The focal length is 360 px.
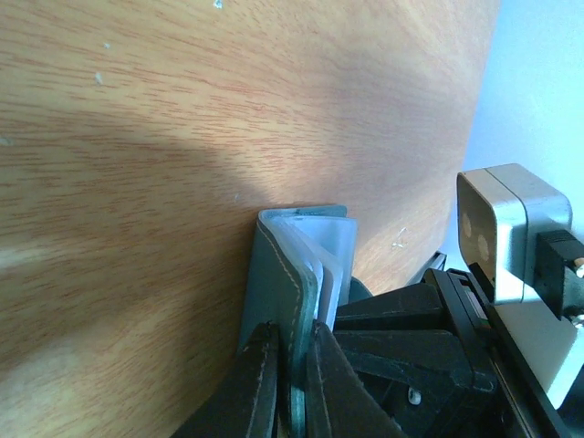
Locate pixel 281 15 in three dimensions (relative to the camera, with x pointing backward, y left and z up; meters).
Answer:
(-0.127, 0.003, 0.072)

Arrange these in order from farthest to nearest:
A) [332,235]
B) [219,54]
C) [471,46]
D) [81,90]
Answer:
[471,46], [332,235], [219,54], [81,90]

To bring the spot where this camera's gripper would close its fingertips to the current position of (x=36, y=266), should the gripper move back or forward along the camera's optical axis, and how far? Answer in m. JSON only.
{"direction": "back", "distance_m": 0.018}

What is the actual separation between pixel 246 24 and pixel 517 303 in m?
0.135

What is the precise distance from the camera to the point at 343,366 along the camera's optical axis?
69 mm

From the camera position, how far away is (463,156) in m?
0.623

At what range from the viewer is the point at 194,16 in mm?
97

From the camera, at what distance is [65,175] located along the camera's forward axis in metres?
0.078

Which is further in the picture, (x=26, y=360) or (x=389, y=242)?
(x=389, y=242)

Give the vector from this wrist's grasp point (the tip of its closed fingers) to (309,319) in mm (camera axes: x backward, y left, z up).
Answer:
(8, -4, 8)

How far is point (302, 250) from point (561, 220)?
80 mm

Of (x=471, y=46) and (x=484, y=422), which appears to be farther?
(x=471, y=46)

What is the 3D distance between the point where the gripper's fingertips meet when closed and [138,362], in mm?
49

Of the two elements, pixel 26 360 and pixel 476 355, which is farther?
pixel 476 355

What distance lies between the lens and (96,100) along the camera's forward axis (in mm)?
80

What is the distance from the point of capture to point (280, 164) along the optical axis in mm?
148

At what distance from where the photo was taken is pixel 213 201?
12.0 cm

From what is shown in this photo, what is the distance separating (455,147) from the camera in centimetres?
52.8

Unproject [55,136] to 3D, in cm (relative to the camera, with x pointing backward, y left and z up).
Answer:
(-7.5, 4.9, 1.7)

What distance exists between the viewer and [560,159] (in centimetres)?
60.6

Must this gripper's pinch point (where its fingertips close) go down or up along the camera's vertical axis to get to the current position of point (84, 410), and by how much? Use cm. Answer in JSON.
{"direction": "down", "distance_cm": 1.9}

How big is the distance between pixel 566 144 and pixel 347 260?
0.615 meters

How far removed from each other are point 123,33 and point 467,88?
530 mm

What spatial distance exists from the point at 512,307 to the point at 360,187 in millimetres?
115

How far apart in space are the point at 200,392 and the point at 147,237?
73mm

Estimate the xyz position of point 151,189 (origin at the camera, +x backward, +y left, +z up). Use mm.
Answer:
(-98, 38, 7)

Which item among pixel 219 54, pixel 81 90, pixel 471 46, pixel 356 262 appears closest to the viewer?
pixel 81 90
